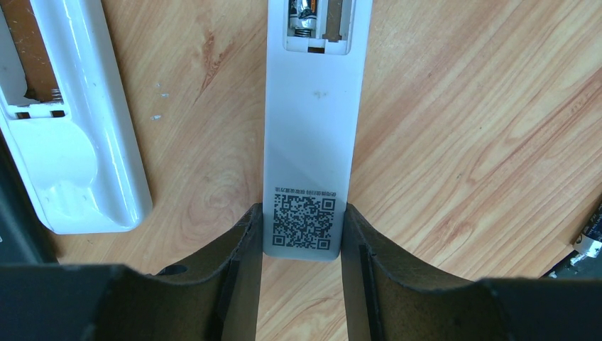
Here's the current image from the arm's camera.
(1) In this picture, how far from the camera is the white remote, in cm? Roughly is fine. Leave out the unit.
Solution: 12
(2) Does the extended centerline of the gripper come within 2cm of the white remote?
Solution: Nope
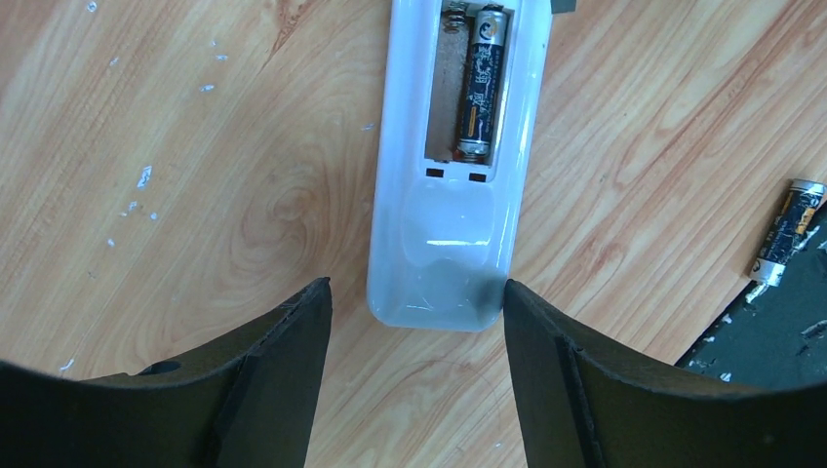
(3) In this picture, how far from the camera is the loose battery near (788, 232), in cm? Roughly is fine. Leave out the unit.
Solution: 16
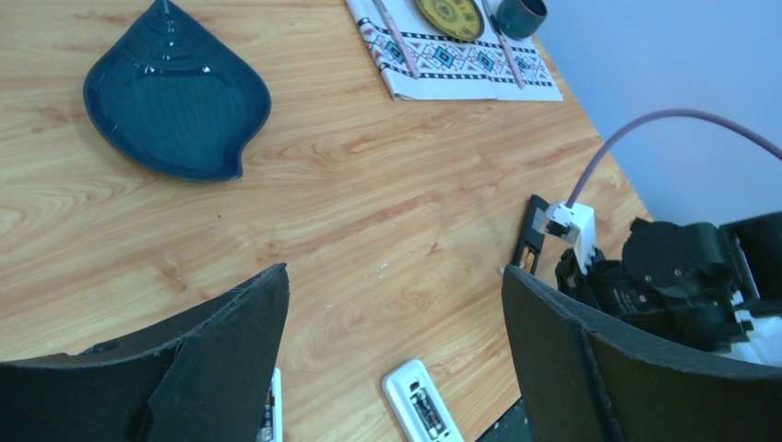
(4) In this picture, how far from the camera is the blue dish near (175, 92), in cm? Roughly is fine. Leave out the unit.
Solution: 40
